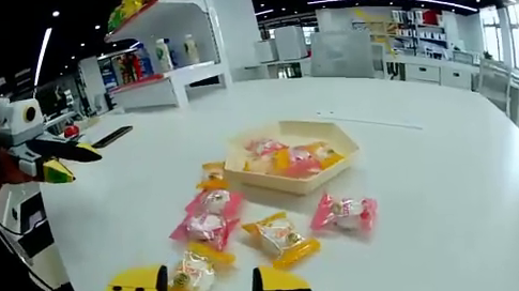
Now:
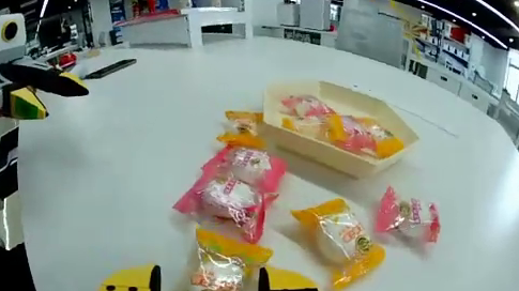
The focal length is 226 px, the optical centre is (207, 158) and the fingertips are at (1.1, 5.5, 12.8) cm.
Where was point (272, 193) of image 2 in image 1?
[233, 217]
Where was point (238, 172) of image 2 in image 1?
[209, 208]
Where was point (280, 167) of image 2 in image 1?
[237, 198]
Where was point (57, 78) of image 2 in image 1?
[74, 148]
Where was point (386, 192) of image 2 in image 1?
[322, 198]
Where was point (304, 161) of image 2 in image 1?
[262, 190]
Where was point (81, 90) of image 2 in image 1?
[96, 156]
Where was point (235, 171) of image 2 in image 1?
[208, 207]
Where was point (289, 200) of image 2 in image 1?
[245, 220]
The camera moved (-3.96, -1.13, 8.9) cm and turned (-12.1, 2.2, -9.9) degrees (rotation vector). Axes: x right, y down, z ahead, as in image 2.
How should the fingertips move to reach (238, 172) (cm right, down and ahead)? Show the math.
Same point in image 1: (209, 208)
Lens distortion: small
With the camera's turn undone = (209, 208) rotated by (12.1, -2.2, 9.9) degrees = (196, 159)
Disparity in x = 196 - 238 = -42 px
Pixels from centre = 196 - 207 = -11 px
Depth = (focal length * move right - pixels from centre * move ahead) / disparity = (226 * (-3.96) - (-11) * 8.9) / (-42) = (-894.96 - (-97.9)) / (-42) = -797.06 / (-42) = 19.0 cm
Right of the camera = (x - centre x) * depth / focal length = (238 - 207) * 19.0 / 226 = 2.6 cm
Down from the camera = (y - centre y) * depth / focal length = (172 - 158) * 19.0 / 226 = 1.2 cm
Offset = (right, down, depth) - fingertips = (2.6, 1.2, 19.0) - (1.1, 5.5, 12.8) = (1.5, -4.3, 6.2) cm
Is that point where the fingertips would close? no
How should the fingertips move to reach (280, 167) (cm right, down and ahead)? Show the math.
Same point in image 1: (237, 198)
Lens distortion: small
With the camera's turn undone = (237, 198) rotated by (12.1, -2.2, 9.9) degrees = (225, 154)
Disparity in x = 225 - 280 = -55 px
Pixels from centre = 225 - 207 = 18 px
Depth = (focal length * move right - pixels from centre * move ahead) / disparity = (226 * (-3.96) - 18 * 8.9) / (-55) = (-894.96 - 160.2) / (-55) = -1055.16 / (-55) = 19.2 cm
Right of the camera: about 6.5 cm
Down from the camera: about 0.8 cm
Offset = (right, down, depth) - fingertips = (6.5, 0.8, 19.2) - (1.1, 5.5, 12.8) = (5.4, -4.7, 6.4) cm
Is that point where the fingertips would close? no
